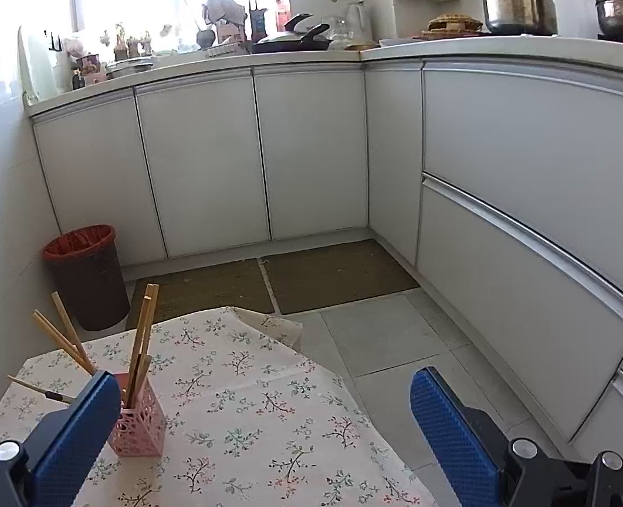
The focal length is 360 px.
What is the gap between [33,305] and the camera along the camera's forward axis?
33.64 inches

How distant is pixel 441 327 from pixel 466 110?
611 millimetres

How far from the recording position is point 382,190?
4.239 feet

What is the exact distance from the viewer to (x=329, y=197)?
137.5cm

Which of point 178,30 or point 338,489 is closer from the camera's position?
point 338,489

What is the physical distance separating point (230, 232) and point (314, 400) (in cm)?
94.5

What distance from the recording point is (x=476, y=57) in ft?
2.13

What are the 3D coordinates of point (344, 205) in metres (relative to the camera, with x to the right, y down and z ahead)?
(0.129, -0.188, 1.409)

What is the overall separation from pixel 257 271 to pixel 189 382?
0.84m

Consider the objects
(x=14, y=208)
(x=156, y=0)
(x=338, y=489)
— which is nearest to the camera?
(x=338, y=489)

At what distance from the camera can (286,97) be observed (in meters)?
1.16

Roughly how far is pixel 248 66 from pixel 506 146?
846mm

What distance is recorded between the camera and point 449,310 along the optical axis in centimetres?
104.4

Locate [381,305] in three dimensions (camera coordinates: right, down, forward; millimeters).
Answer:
(226, 162, 1137)

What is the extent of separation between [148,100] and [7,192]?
544mm

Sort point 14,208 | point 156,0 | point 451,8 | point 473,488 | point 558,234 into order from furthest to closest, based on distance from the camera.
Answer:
point 156,0 → point 451,8 → point 14,208 → point 558,234 → point 473,488

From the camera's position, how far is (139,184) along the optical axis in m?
1.15

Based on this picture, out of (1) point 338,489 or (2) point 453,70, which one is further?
(2) point 453,70

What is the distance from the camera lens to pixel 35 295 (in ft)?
2.87

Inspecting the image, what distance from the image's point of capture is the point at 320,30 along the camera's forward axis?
106.7 cm

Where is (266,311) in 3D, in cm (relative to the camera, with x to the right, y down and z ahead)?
(-14.0, 18.3, 112.6)

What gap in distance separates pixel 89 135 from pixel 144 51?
70.8cm

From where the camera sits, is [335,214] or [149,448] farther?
[335,214]
